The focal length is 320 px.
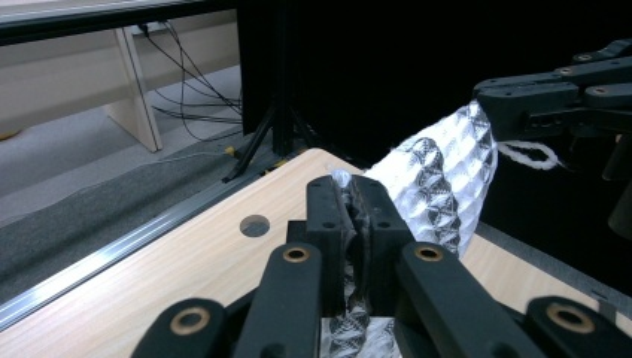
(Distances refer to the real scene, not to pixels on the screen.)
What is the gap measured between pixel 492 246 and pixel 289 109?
115.2 centimetres

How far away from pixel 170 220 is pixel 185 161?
1.252 feet

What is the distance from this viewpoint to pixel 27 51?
3.568 ft

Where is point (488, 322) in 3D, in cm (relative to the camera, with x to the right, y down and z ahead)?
(2.5, 2.1, 4.8)

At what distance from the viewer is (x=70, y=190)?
1398mm

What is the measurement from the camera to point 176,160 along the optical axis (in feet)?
5.286

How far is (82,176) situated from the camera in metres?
1.469

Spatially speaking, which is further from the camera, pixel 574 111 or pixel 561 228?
pixel 561 228

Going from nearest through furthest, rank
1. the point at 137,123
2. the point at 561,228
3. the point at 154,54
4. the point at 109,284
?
the point at 109,284 < the point at 561,228 < the point at 154,54 < the point at 137,123

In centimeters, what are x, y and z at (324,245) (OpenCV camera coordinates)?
(0.2, 1.6, 7.8)

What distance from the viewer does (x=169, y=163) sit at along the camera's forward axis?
159.4 centimetres

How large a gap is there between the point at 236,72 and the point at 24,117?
4.490 ft

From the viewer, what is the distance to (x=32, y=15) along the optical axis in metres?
0.765

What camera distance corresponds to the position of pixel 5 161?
148.9cm

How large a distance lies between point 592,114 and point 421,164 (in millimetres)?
75

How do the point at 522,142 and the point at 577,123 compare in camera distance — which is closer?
the point at 577,123

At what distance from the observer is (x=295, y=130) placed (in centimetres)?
167.0
